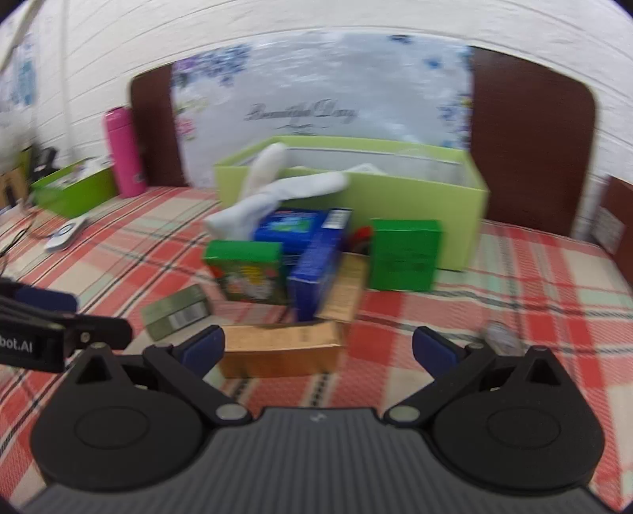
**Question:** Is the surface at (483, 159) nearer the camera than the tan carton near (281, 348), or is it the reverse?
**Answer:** tan carton near (281, 348)

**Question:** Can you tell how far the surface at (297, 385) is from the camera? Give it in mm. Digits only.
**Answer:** 181

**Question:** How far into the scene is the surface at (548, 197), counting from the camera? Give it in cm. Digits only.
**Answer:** 32.3

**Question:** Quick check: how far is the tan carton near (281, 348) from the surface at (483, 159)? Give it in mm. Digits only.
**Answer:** 353

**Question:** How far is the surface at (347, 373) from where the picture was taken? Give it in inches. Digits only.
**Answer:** 7.4

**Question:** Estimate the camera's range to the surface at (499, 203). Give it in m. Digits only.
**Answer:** 0.360

